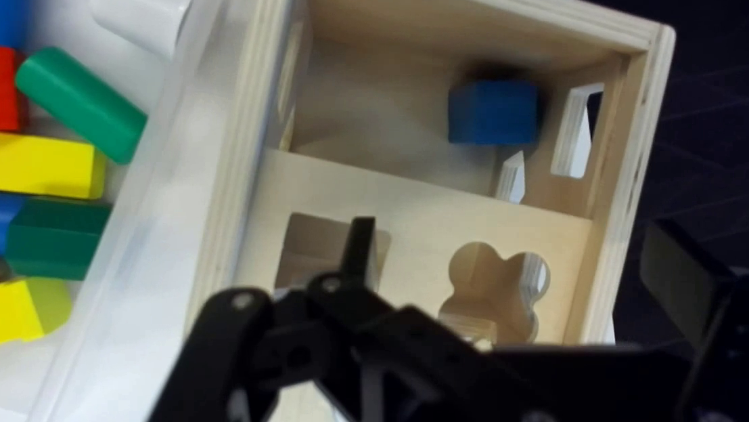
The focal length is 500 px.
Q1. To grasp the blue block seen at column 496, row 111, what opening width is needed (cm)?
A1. 3 centimeters

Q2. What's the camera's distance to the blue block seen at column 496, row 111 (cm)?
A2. 24 centimeters

